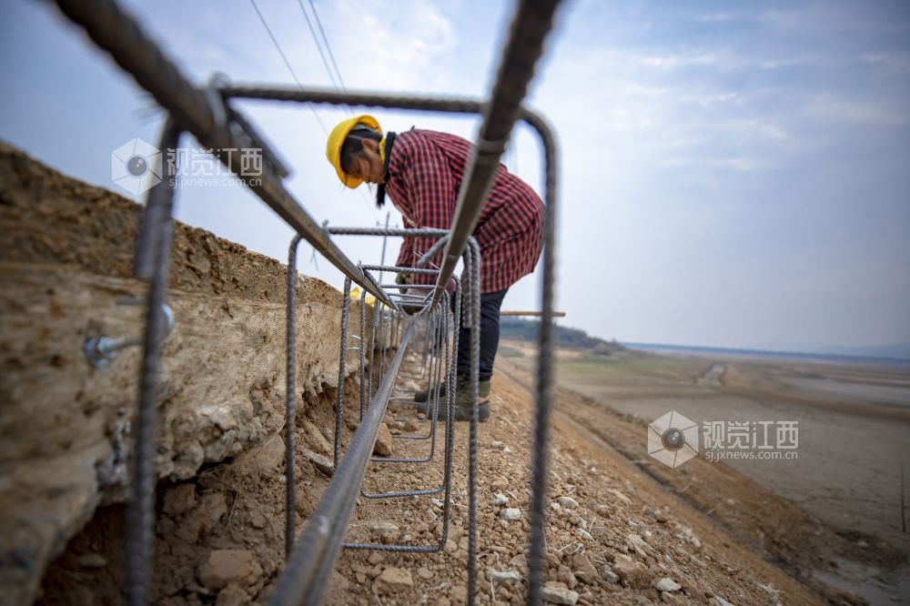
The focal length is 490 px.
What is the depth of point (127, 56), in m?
0.539
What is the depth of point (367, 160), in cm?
194.2
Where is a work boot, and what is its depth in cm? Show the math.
Pixel: (463, 403)
Endpoints: (419, 411), (489, 397)
Size in pixels = sqrt((489 - 419)^2 + (411 - 397)^2) = 71 px
True size ≈ 32.9 cm
Depth = focal length * true size / size in pixels = 490 * 32.9 / 71 = 227.1 cm
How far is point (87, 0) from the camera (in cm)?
51.5
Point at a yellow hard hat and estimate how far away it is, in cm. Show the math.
Pixel: (339, 142)
Endpoints: (338, 177), (356, 116)
Size in pixels = sqrt((356 - 338)^2 + (177 - 116)^2) = 64 px
True size ≈ 24.9 cm
Depth = focal length * true size / size in pixels = 490 * 24.9 / 64 = 190.6 cm
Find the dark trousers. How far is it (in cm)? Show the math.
Pixel: (485, 335)
Endpoints: (467, 377), (490, 292)
Size in pixels = sqrt((490 - 467)^2 + (377 - 292)^2) = 88 px
True size ≈ 38.4 cm
Depth = focal length * true size / size in pixels = 490 * 38.4 / 88 = 213.8 cm
